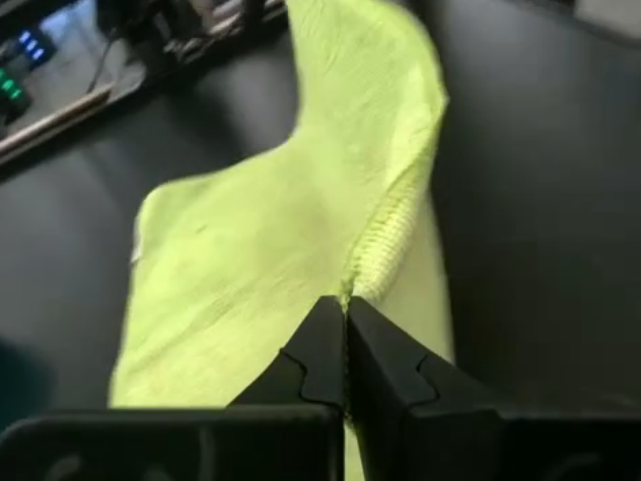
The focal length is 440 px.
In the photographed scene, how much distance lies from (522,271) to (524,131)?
110mm

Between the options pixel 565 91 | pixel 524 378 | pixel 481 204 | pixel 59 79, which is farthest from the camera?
pixel 59 79

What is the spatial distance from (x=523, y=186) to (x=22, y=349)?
0.37 m

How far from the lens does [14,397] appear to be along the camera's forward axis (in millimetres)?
290

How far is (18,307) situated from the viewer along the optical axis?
363 millimetres

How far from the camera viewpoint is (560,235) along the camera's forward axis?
0.22 m

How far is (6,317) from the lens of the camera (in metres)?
0.36

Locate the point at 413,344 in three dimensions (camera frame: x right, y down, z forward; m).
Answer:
(0.016, 0.018, 0.078)

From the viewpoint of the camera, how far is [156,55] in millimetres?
596

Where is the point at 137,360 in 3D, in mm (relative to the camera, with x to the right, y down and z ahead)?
(-111, 73, 260)

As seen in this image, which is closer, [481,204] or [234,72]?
[481,204]

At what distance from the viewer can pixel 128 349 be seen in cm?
27.2

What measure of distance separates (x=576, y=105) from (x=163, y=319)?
0.29 meters

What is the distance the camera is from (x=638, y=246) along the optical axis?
8.03 inches

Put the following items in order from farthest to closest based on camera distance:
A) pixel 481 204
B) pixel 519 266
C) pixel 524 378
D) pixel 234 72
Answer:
pixel 234 72
pixel 481 204
pixel 519 266
pixel 524 378

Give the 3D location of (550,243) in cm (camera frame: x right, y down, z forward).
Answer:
(11.4, 0.2, 22.1)

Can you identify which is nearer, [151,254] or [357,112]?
[357,112]

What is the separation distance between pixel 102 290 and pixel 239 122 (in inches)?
8.18

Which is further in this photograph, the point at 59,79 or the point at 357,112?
the point at 59,79

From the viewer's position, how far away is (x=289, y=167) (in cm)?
33.3

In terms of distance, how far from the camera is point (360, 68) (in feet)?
0.67

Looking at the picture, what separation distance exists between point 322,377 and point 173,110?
0.53 meters

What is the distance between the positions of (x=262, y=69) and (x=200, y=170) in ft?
0.57
